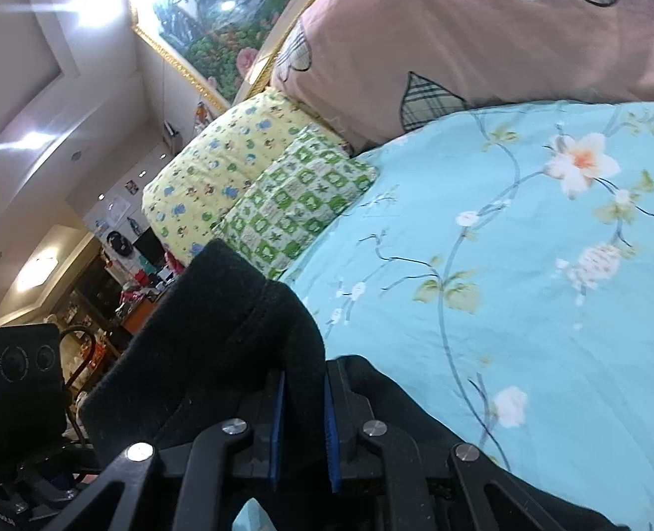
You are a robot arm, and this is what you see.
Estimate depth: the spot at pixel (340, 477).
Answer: 0.062 m.
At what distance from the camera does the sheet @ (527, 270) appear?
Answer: 0.233 m.
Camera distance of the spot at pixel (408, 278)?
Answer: 0.346 m.
